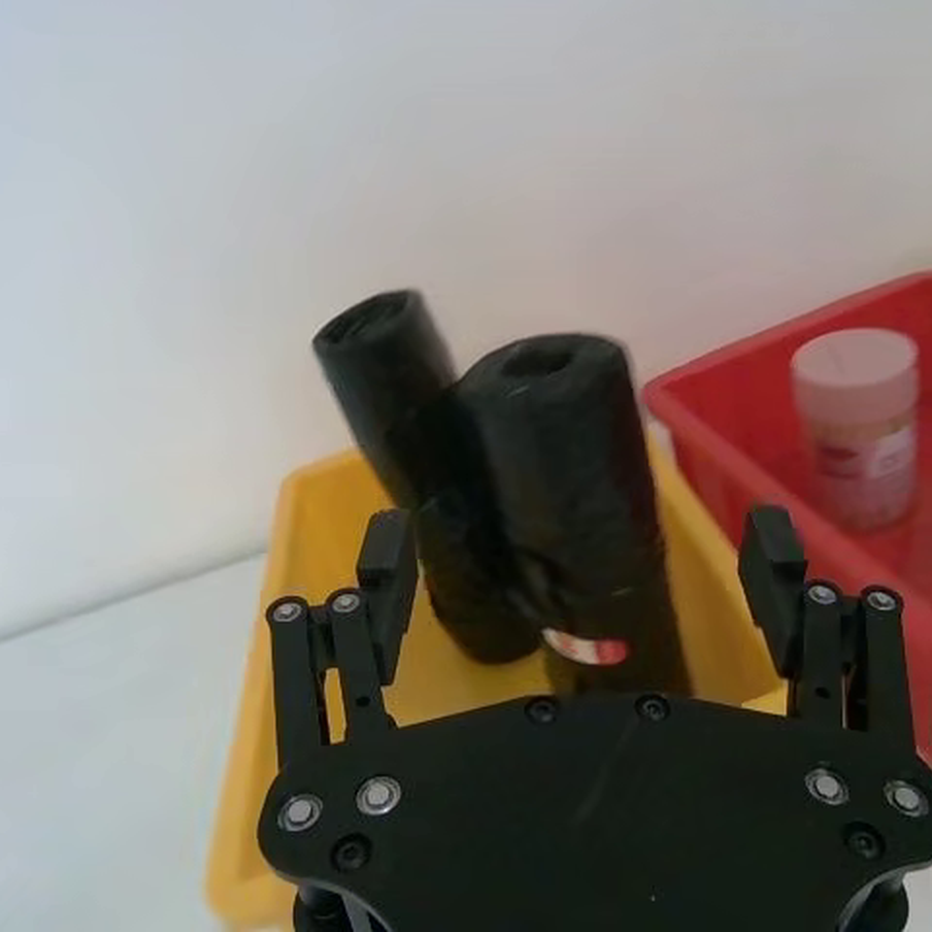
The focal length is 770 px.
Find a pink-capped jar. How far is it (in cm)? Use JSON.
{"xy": [855, 377], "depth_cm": 32.8}
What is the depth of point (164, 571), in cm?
42.7
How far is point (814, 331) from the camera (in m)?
0.417
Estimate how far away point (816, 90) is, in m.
0.428
